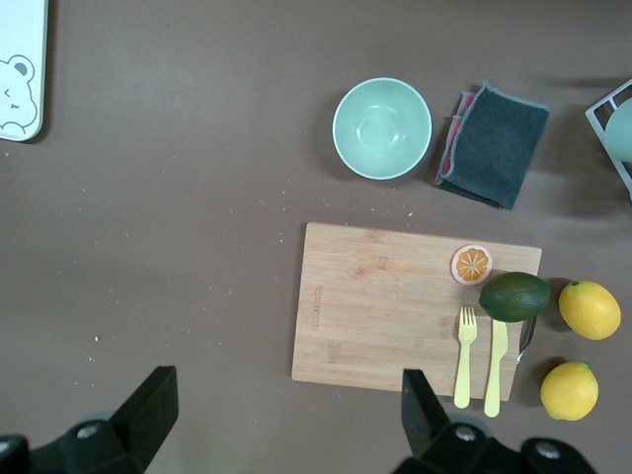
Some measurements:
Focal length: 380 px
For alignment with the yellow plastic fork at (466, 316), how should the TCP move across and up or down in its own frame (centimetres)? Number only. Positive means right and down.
(+22.2, +9.2)
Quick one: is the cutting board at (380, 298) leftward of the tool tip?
No
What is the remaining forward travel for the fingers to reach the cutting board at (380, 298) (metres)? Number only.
0.369
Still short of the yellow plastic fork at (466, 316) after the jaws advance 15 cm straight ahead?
Yes
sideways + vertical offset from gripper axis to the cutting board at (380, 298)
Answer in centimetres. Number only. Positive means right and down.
(+10.2, +6.8)
